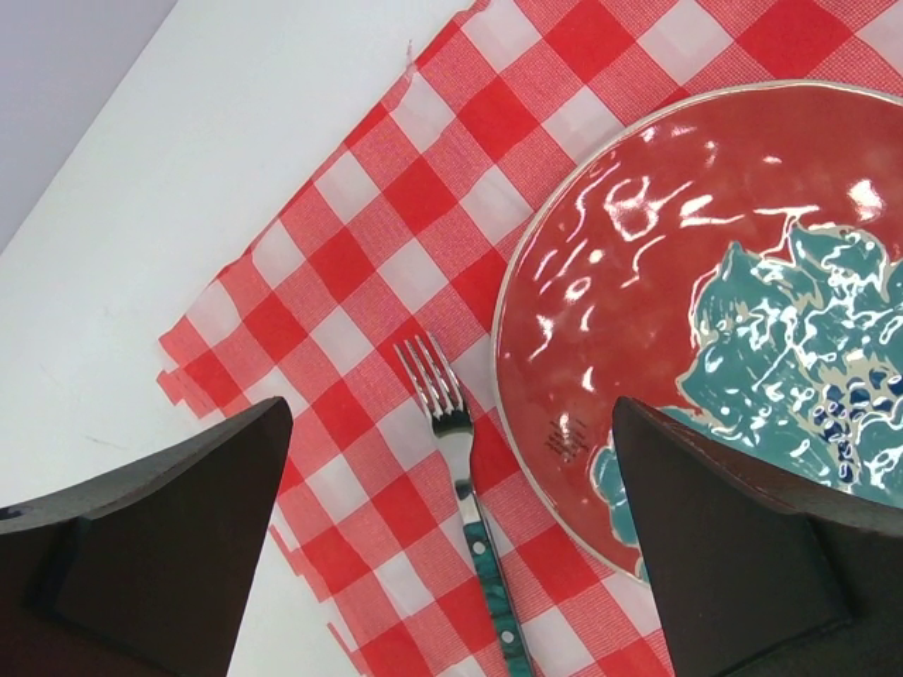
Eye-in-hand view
Q: Tell me how much farther the gripper must advance to line up with the red-and-white checked cloth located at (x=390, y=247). Answer in meters.
A: Roughly 0.150 m.
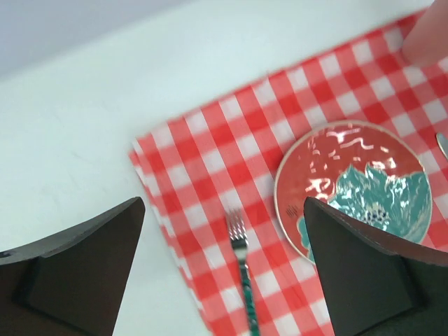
Q: Tell me how much farther the gripper must advance to line up with the red-and-white checked cloth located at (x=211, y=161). Answer in meters.
A: Roughly 0.196 m.
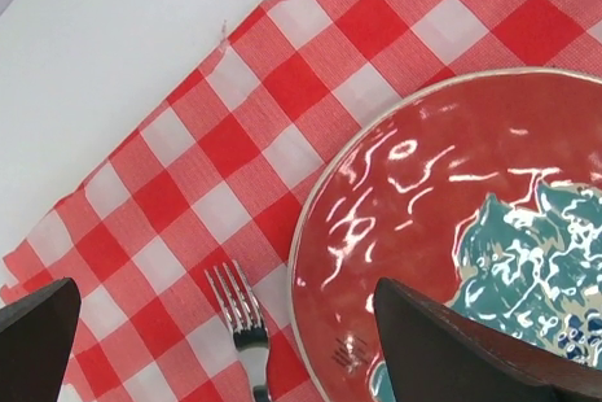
Q: Tell me how much farther the gripper must advance to line up with the fork. Answer in meters.
A: Roughly 0.082 m.
